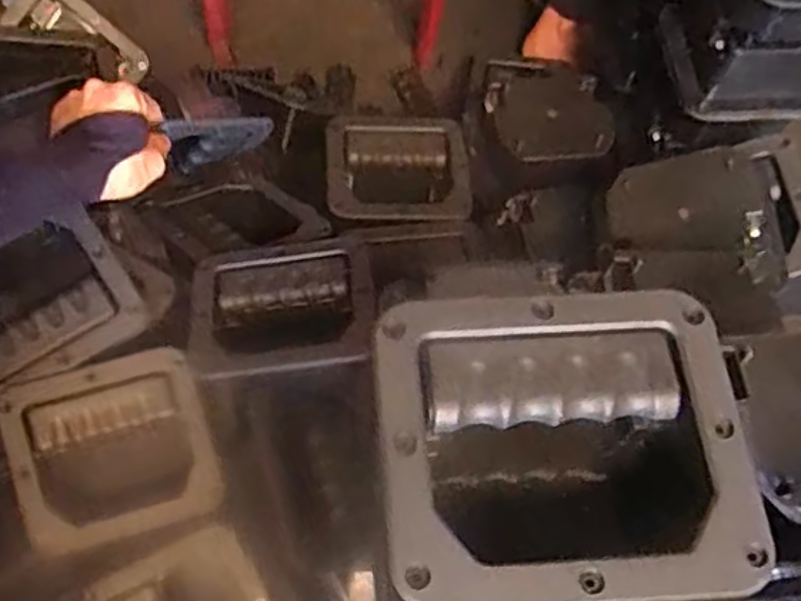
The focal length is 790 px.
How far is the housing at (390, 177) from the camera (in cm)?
83.9
